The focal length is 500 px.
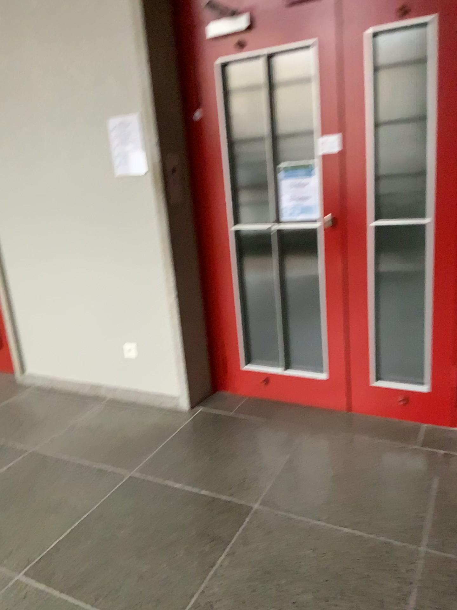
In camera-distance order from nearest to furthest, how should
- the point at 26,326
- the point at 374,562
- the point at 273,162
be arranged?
the point at 374,562
the point at 273,162
the point at 26,326

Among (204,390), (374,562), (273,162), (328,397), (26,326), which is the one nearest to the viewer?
(374,562)

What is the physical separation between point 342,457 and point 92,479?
122 centimetres

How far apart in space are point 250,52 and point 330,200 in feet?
2.84

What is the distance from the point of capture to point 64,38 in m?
2.80

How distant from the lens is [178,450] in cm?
265

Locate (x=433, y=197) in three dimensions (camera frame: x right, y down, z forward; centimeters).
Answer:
(95, -46, 233)

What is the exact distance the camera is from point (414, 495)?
83.7 inches

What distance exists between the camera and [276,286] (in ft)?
9.48

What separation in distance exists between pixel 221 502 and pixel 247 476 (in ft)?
0.70

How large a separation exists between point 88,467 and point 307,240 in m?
1.64

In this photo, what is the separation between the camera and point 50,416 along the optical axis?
3152 millimetres

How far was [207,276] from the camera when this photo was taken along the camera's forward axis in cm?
309

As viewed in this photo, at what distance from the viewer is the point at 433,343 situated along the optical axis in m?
2.55

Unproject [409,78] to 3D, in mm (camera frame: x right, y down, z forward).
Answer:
(1630, -1965, 4523)

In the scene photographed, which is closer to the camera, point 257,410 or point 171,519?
point 171,519

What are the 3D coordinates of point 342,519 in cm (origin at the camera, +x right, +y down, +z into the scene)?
(46, 89, 204)

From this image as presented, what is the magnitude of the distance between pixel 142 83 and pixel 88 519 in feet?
6.99

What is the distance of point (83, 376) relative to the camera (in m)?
3.44

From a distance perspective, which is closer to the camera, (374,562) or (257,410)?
(374,562)

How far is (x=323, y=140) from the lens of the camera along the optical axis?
253 centimetres

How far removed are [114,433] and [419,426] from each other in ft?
5.48

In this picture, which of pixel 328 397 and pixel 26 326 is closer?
pixel 328 397
